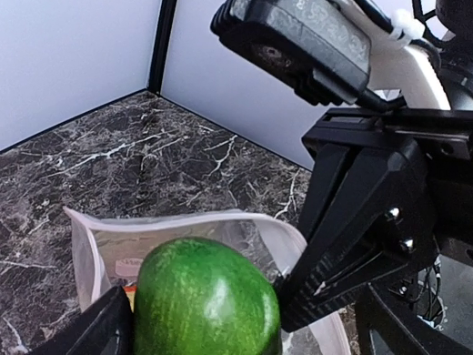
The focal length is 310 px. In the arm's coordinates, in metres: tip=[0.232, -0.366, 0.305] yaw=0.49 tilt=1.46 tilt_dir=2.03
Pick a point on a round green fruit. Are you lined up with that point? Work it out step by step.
Round green fruit: pixel (204, 300)
Spot straight below the gripper: (245, 303)
Error right in the image ≈ -0.015 m
Error up in the image ≈ -0.008 m
Image right, in the arm's axes = (cos(yaw), sin(yaw)) = (cos(0.49), sin(0.49)) = (0.882, 0.471)
Image up, in the arm's axes = (-sin(yaw), cos(yaw)) = (-0.471, 0.882)
Move = error right × image right + error up × image up = -0.015 × (0.882, 0.471) + (-0.008) × (-0.471, 0.882) = (-0.009, -0.014) m
Goal = tip + move = (0.232, -0.366) + (-0.009, -0.014) = (0.223, -0.380) m
Distance to move = √((-0.009)² + (-0.014)²) = 0.017 m
Lined up (within 0.02 m)? 0.017 < 0.02, so yes
